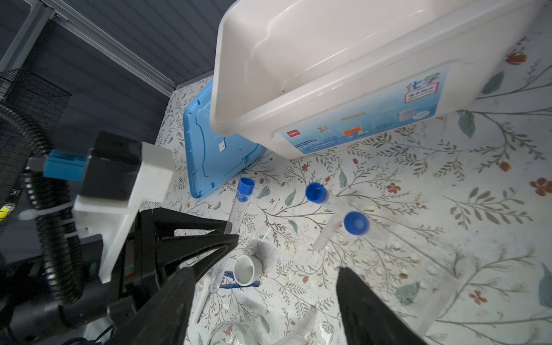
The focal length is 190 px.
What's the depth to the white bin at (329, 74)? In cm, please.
about 17.1 centimeters
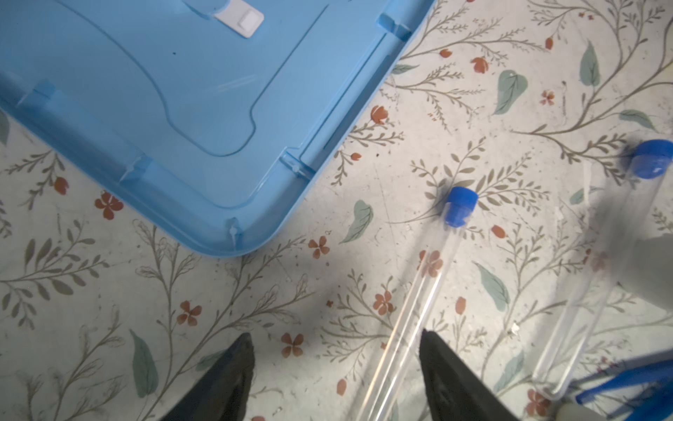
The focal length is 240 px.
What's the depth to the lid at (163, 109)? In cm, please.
about 14.4 centimeters
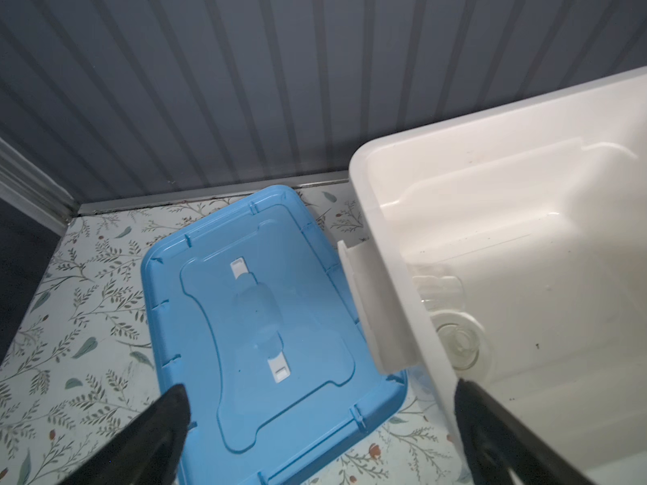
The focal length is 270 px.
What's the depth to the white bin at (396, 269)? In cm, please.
about 17.3 centimeters
